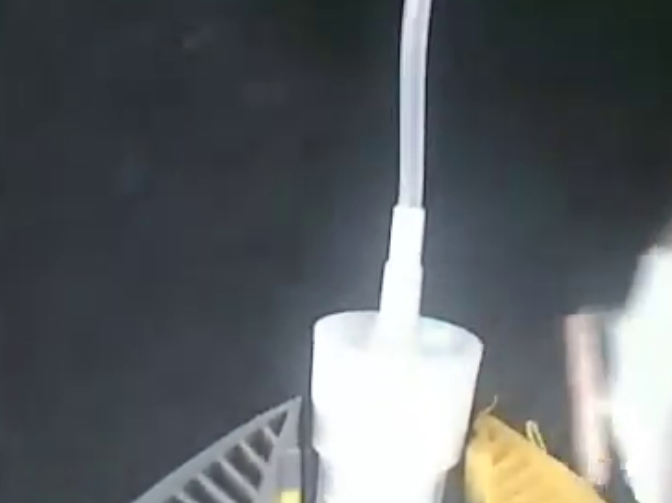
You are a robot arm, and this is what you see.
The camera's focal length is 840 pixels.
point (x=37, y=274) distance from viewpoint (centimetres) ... 21
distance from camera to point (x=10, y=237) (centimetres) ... 21
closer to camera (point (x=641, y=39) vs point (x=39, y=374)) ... point (x=641, y=39)
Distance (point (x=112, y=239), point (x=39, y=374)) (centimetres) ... 5
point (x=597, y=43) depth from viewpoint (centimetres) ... 18
